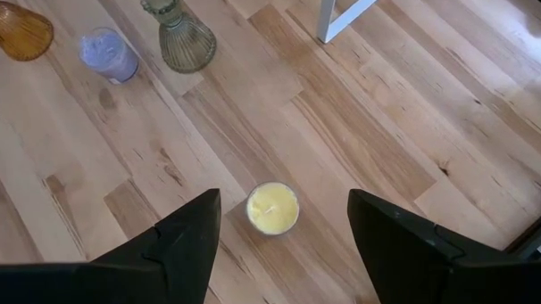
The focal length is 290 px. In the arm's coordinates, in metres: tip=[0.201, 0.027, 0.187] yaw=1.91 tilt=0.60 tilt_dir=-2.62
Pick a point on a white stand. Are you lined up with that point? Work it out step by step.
White stand: at (331, 32)
Where the gripper would land, going straight down: (296, 210)
Gap right in the picture ≈ 0.047 m
Gap up in the picture ≈ 0.210 m
Picture right, in the arm's axes = (cos(yaw), sin(yaw)) = (cos(1.91), sin(1.91)) = (-0.333, 0.943)
Picture up, in the arm's axes = (-sin(yaw), cos(yaw)) = (-0.943, -0.333)
Move = gap right * picture right + gap up * picture up = 0.047 * (-0.333, 0.943) + 0.210 * (-0.943, -0.333) = (-0.214, -0.026) m
Goal = tip + move = (0.201, 0.027) + (-0.214, -0.026) = (-0.013, 0.001) m
Length of the move = sqrt((-0.214)^2 + (-0.026)^2) = 0.216 m
Lined up (within 0.02 m)? 0.216 >= 0.02, so no
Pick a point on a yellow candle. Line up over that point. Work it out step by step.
Yellow candle: at (271, 200)
Where the gripper would land, going straight down: (296, 210)
Gap right in the picture ≈ -0.023 m
Gap up in the picture ≈ 0.009 m
Picture right, in the arm's axes = (cos(yaw), sin(yaw)) = (cos(1.91), sin(1.91)) = (-0.333, 0.943)
Picture up, in the arm's axes = (-sin(yaw), cos(yaw)) = (-0.943, -0.333)
Move = gap right * picture right + gap up * picture up = -0.023 * (-0.333, 0.943) + 0.009 * (-0.943, -0.333) = (-0.001, -0.025) m
Goal = tip + move = (0.201, 0.027) + (-0.001, -0.025) = (0.200, 0.002) m
Length of the move = sqrt((-0.001)^2 + (-0.025)^2) = 0.025 m
Lined up already (within 0.02 m)? 0.025 >= 0.02, so no
